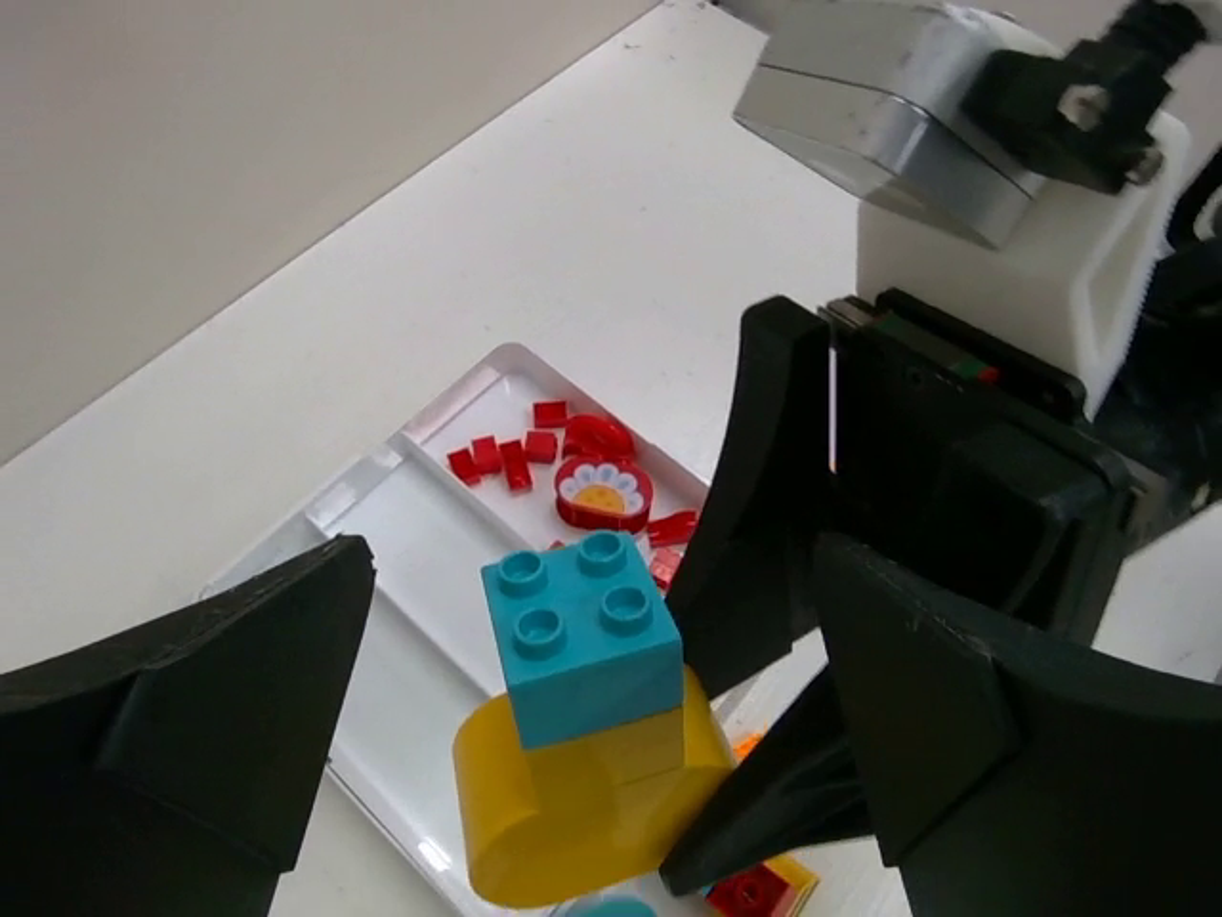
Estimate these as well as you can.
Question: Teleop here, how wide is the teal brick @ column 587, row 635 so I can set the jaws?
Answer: It measures about 1.2 in.

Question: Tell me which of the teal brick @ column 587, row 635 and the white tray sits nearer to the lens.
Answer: The teal brick.

